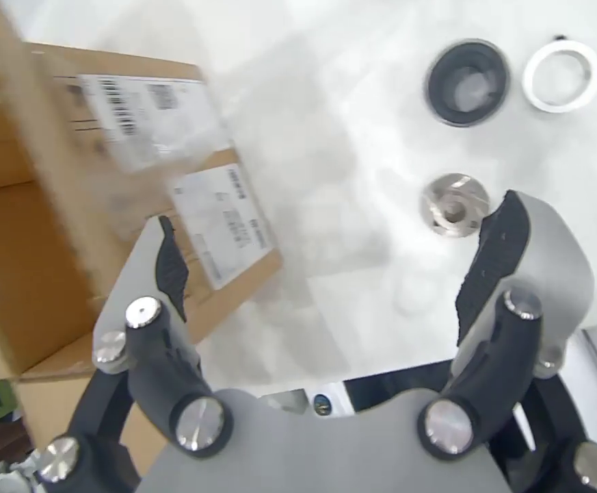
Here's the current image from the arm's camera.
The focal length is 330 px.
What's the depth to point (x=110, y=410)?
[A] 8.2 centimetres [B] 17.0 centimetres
[A] 8.2 centimetres
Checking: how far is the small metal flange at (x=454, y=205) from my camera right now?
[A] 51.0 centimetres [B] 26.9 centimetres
[B] 26.9 centimetres
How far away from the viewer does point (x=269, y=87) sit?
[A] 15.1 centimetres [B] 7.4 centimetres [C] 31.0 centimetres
[C] 31.0 centimetres
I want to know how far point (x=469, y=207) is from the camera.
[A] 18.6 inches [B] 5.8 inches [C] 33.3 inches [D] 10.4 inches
[D] 10.4 inches
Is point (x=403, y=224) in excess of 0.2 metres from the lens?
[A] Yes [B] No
[A] Yes
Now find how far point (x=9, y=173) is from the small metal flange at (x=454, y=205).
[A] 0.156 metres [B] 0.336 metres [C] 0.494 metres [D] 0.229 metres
[C] 0.494 metres
